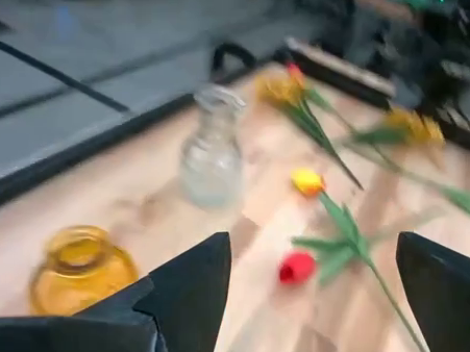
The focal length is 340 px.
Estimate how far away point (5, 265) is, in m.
0.30
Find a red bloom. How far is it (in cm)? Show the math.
Position in the image: (297, 266)
Opposite edges: (280, 268), (315, 268)
Span in pixels = 315 - 280 = 35 px
True span ≈ 3.8 cm
Distance = focal length · true span / span in pixels = 340 · 3.8 / 35 = 36.9 cm
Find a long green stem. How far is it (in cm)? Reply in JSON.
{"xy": [369, 261], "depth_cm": 41.2}
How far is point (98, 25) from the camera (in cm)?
259.2
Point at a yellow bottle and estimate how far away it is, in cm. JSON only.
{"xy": [87, 270], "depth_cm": 19.1}
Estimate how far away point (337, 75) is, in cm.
78.9
